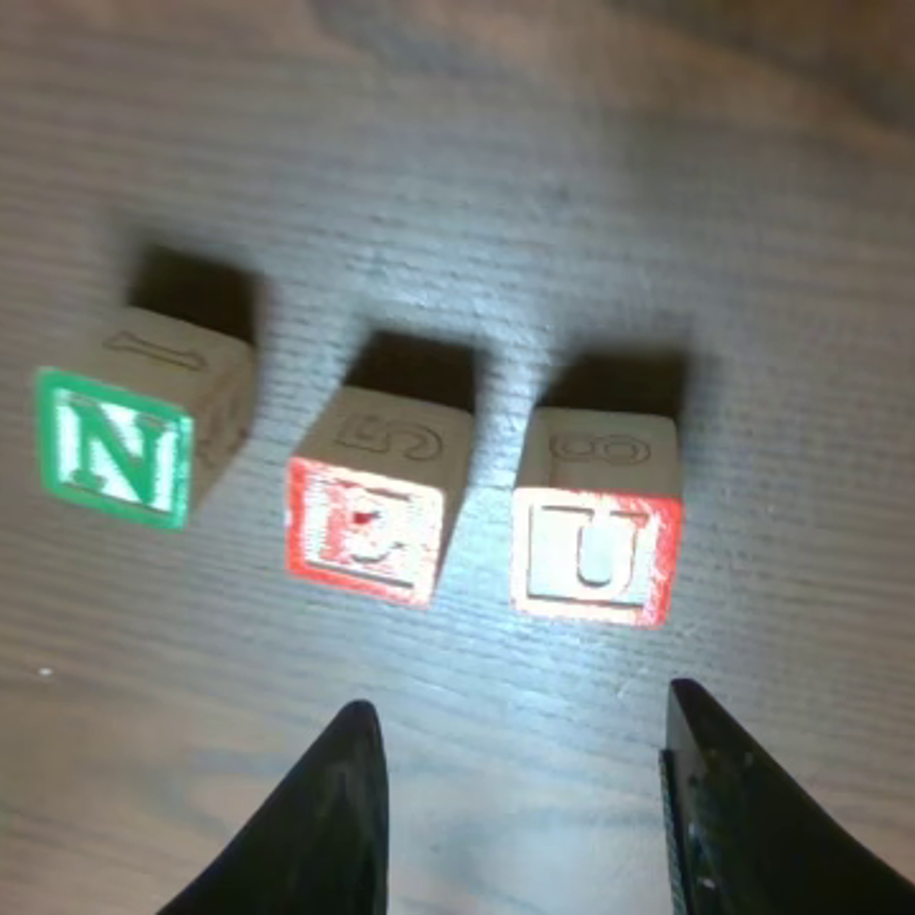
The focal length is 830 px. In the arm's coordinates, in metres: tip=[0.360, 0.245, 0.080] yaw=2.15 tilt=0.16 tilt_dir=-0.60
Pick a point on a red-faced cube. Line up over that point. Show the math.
Red-faced cube: at (601, 471)
Going straight down, the gripper lands at: (548, 496)
Gap right in the image ≈ 0.008 m
Gap up in the image ≈ 0.002 m
Image right, in the arm's axes = (cos(yaw), sin(yaw)) = (cos(2.15), sin(2.15)) = (-0.547, 0.837)
Image up, in the arm's axes = (-sin(yaw), cos(yaw)) = (-0.837, -0.547)
Move = gap right · image right + gap up · image up = 0.008 · (-0.547, 0.837) + 0.002 · (-0.837, -0.547) = (-0.006, 0.006) m
New position = tip + move = (0.360, 0.245) + (-0.006, 0.006) = (0.354, 0.251) m
Distance to move = √((-0.006)² + 0.006²) = 0.008 m
Lined up to begin with (within 0.02 m)? 0.008 < 0.02, so yes
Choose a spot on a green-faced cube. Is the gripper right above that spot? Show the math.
Green-faced cube: at (143, 407)
Going straight down, the gripper lands at: (548, 496)
Gap right in the image ≈ -0.075 m
Gap up in the image ≈ 0.012 m
Image right, in the arm's axes = (cos(yaw), sin(yaw)) = (cos(2.15), sin(2.15)) = (-0.547, 0.837)
Image up, in the arm's axes = (-sin(yaw), cos(yaw)) = (-0.837, -0.547)
Move = gap right · image right + gap up · image up = -0.075 · (-0.547, 0.837) + 0.012 · (-0.837, -0.547) = (0.031, -0.069) m
New position = tip + move = (0.360, 0.245) + (0.031, -0.069) = (0.391, 0.176) m
Distance to move = √(0.031² + (-0.069)²) = 0.076 m
Lined up (within 0.02 m)? 0.076 ≥ 0.02, so no
